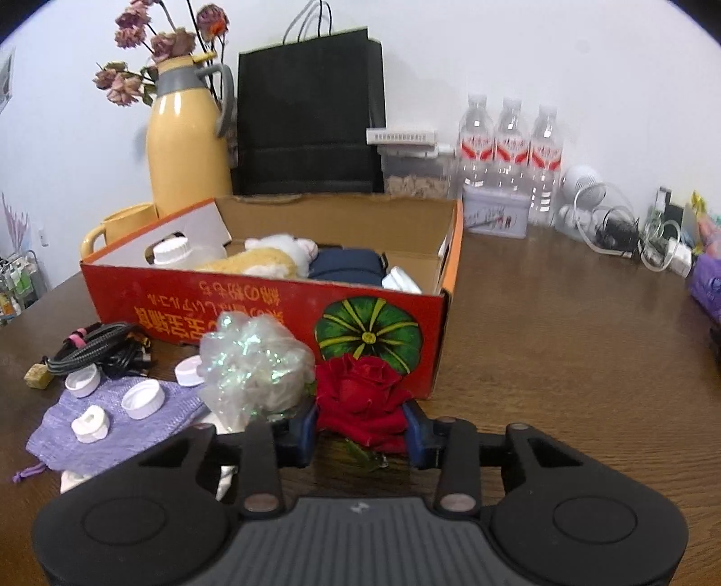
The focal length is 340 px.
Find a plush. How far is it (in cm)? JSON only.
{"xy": [279, 255], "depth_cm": 23.3}
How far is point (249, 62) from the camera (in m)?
0.437
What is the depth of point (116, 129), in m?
0.658
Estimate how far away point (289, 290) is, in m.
0.174
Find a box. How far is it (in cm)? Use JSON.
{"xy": [336, 318], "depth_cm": 17.5}
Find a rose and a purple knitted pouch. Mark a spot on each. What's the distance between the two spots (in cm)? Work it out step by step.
Rose: pixel (359, 399), depth: about 12.7 cm
Purple knitted pouch: pixel (121, 440), depth: about 15.1 cm
Gap in the image plane: about 14.5 cm
Depth gap = 15.1 - 12.7 = 2.4 cm
Straight-line distance = sqrt(gap in the image plane^2 + depth gap^2) = sqrt(14.5^2 + 2.4^2) = 14.7 cm
